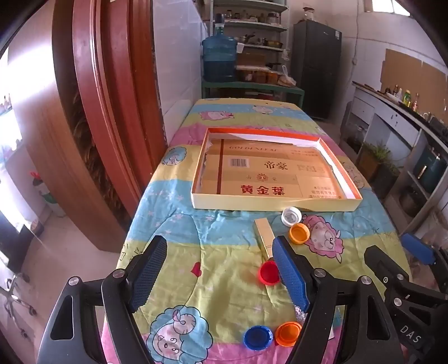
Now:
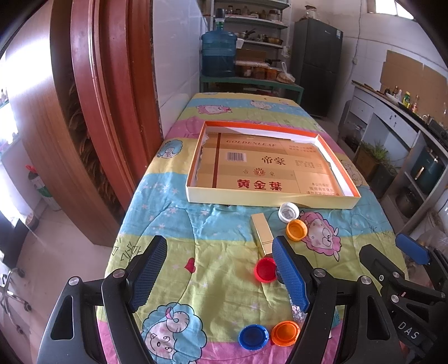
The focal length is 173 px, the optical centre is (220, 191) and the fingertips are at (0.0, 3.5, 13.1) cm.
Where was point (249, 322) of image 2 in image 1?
[254, 323]
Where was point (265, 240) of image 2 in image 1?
[268, 244]
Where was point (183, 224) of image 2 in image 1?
[188, 230]
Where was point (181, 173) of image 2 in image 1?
[186, 180]
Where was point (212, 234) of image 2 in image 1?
[217, 239]
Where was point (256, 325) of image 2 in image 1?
[260, 326]
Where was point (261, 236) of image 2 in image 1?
[265, 240]
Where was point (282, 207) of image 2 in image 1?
[285, 212]
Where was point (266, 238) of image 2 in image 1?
[269, 241]
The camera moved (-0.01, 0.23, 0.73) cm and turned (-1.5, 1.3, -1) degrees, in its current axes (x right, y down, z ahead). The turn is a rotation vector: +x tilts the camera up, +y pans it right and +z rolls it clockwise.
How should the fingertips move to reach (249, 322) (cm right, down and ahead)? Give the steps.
Same point in image 1: (254, 323)
Lens distortion: too large to triangulate
Depth by eye ≈ 14.6 cm
Right of the camera ≈ 3.1 cm
Down from the camera ≈ 14.0 cm
From the fingertips = (right, down, depth) - fingertips = (3.1, 14.0, 14.6) - (0.0, 3.5, 13.1) = (3.1, 10.5, 1.5) cm
Between the fingers? no
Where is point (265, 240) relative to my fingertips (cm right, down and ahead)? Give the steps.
Same point in image 1: (268, 244)
Lens distortion: small
With the camera's turn undone = (268, 244) rotated by (1.5, -1.3, 1) degrees = (263, 240)
Disparity in x = 263 - 265 = -2 px, too small to triangulate
Depth by eye ≈ 20.2 cm
Right of the camera ≈ 5.5 cm
Down from the camera ≈ 6.0 cm
From the fingertips = (right, down, depth) - fingertips = (5.5, 6.0, 20.2) - (0.0, 3.5, 13.1) = (5.5, 2.5, 7.1) cm
Between the fingers? no
